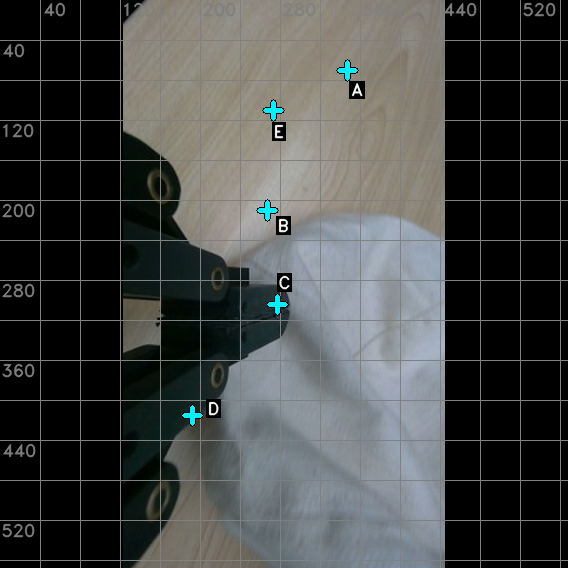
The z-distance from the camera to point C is 10.7 cm.
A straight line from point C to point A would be 16.8 cm long.
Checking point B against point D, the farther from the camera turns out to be point B.
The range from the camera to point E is 15.8 cm.
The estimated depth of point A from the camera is 18.4 cm.
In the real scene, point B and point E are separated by 5.7 cm, point to point.
